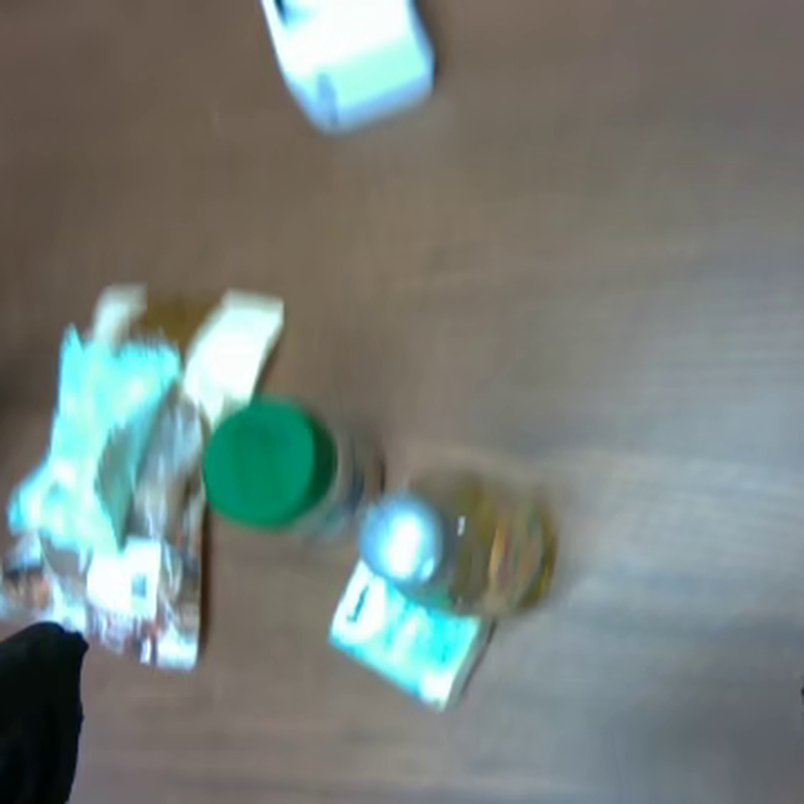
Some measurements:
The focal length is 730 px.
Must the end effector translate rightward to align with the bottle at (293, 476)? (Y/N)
N.
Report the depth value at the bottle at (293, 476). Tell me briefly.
0.350 meters.
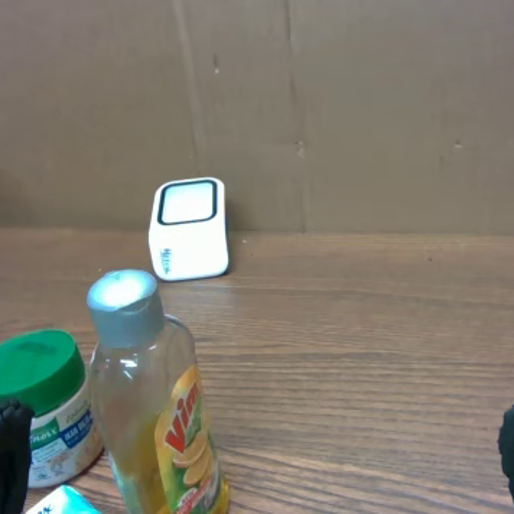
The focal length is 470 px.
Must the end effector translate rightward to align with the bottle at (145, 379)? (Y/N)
N.
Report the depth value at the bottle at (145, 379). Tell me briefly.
0.212 meters.
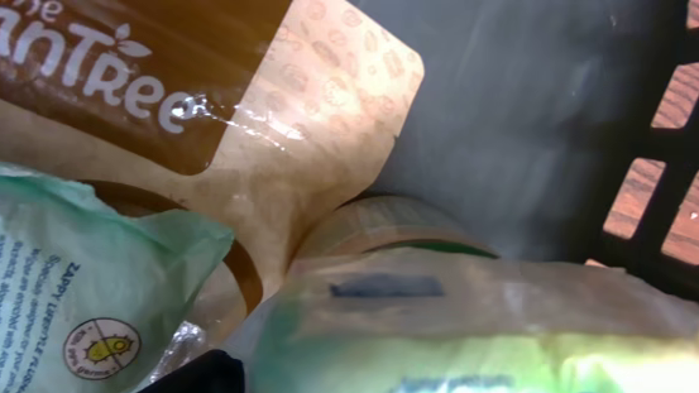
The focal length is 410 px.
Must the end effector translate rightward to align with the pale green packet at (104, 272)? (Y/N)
N.
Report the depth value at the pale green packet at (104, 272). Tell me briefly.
0.080 meters.
